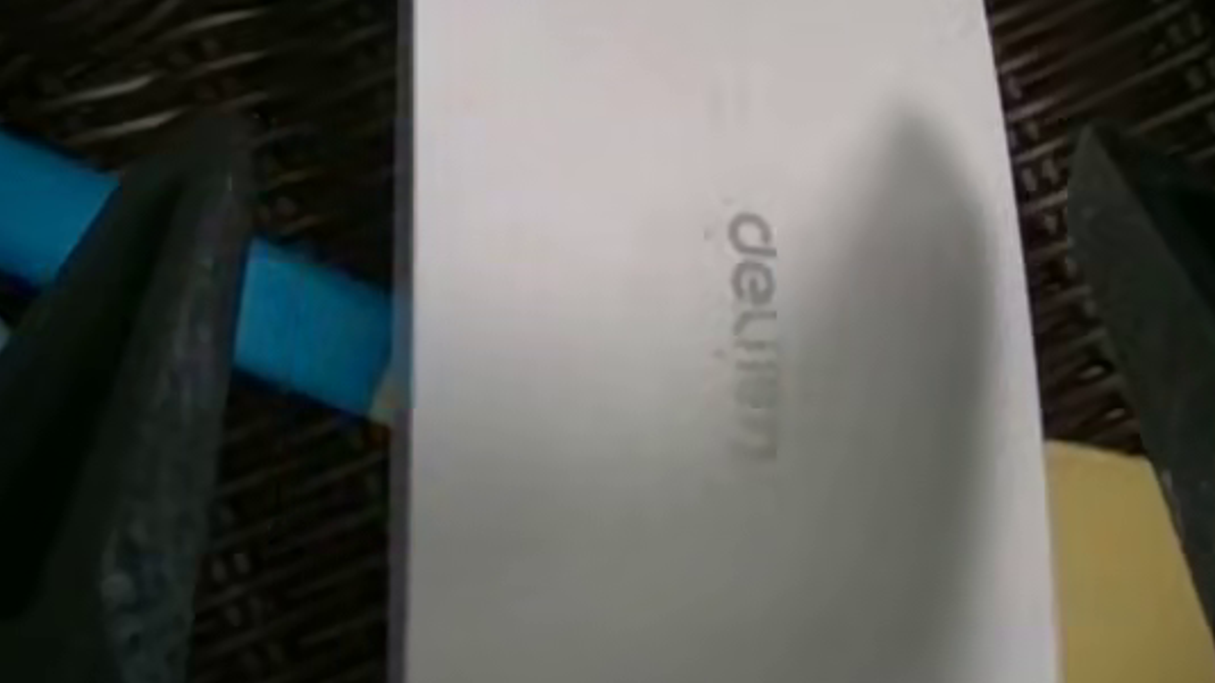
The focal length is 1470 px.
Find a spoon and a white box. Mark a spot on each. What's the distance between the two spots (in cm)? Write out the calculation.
Spoon: at (14, 209), depth ≈ 16.7 cm
White box: at (716, 393), depth ≈ 13.0 cm
Offset across the image ≈ 7.8 cm
Depth offset = 16.7 - 13.0 = 3.7 cm
Distance = √(offset across the image² + depth offset²) = √(7.8² + 3.7²) = 8.6 cm
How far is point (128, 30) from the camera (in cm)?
18.7
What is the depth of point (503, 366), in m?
0.130
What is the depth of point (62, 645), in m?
0.071
